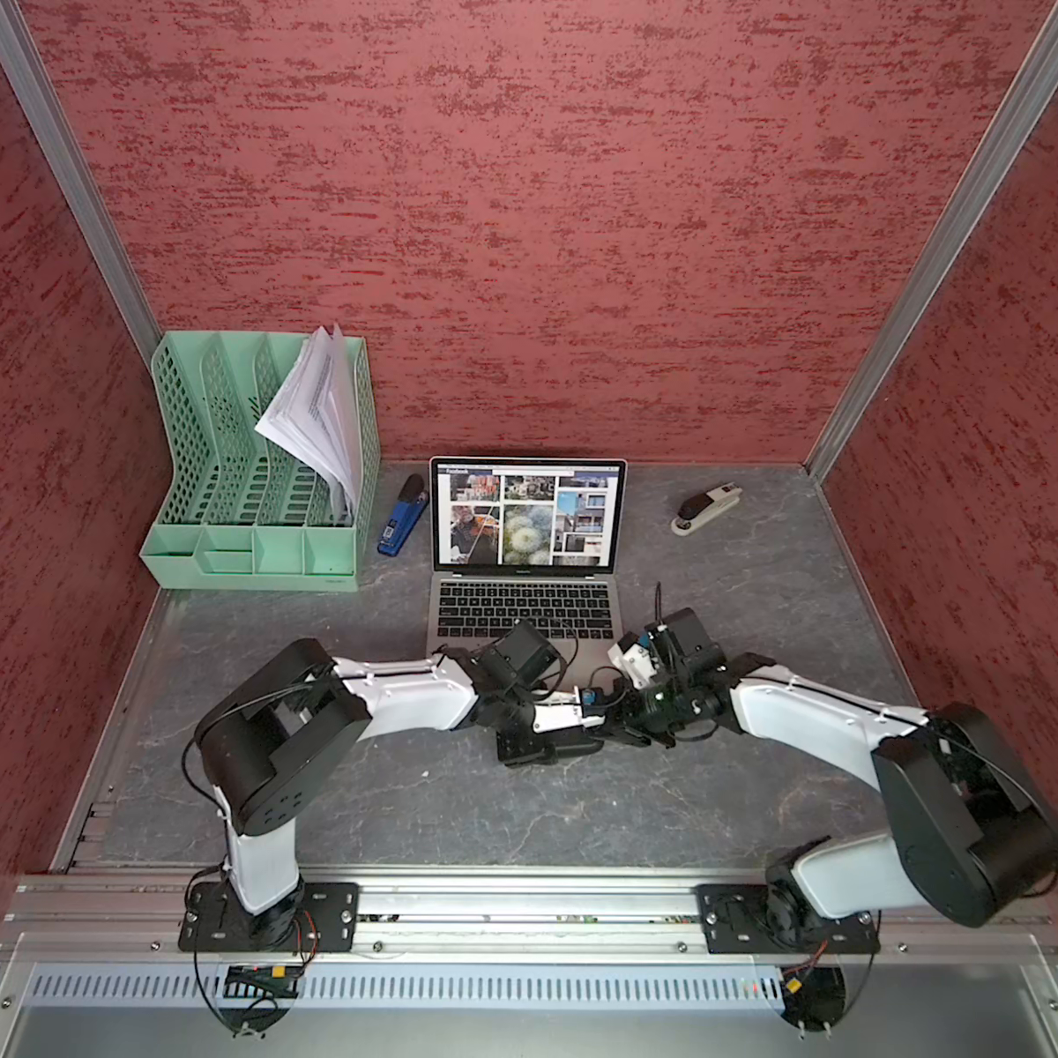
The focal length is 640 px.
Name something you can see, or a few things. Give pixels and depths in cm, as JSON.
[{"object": "black wireless mouse", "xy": [515, 747], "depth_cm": 80.4}, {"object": "white paper stack", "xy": [316, 411], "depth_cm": 89.4}, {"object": "white perforated cable duct", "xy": [750, 987], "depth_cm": 72.0}, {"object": "beige black stapler", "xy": [694, 511], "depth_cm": 110.6}, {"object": "blue stapler", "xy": [412, 500], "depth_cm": 113.1}, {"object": "green plastic file organizer", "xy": [251, 525], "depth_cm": 102.4}]
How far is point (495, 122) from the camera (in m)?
0.800
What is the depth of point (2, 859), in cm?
74.5
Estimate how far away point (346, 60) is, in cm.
75.5
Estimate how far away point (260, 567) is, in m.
1.034
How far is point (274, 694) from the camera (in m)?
0.502
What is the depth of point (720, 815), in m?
0.839
